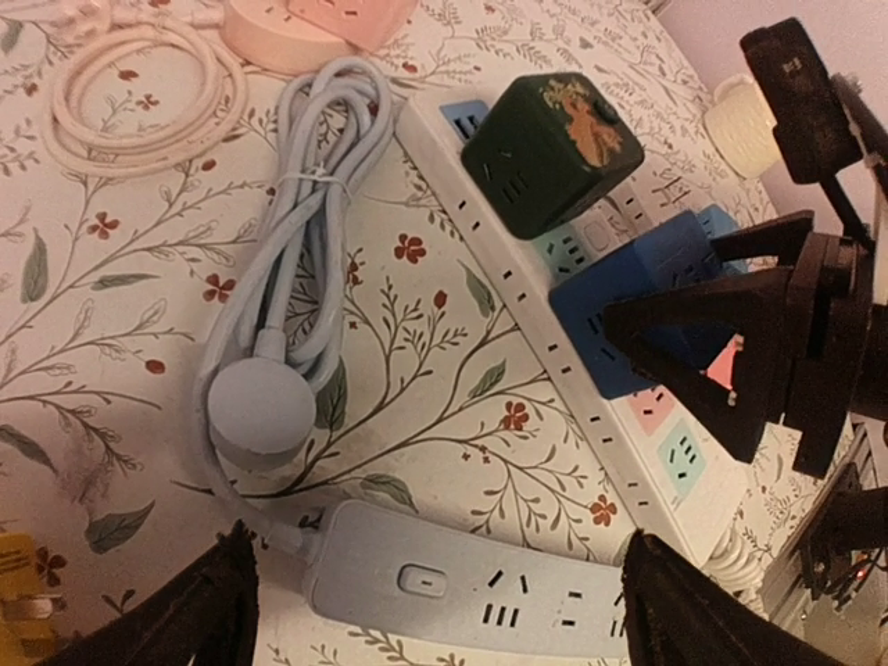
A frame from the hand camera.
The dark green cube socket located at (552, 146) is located 6.3 inches from the end effector's fingertips.
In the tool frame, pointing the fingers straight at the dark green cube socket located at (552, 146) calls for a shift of 1.8 inches right and 3.0 inches up.
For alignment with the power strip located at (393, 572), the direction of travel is left.
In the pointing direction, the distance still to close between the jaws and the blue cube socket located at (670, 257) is 4.2 inches.
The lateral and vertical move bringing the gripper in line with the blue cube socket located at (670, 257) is 3.6 inches right and 1.5 inches up.
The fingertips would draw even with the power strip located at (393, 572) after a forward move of 1.4 inches.
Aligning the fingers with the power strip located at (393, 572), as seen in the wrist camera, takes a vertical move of 2.1 inches down.
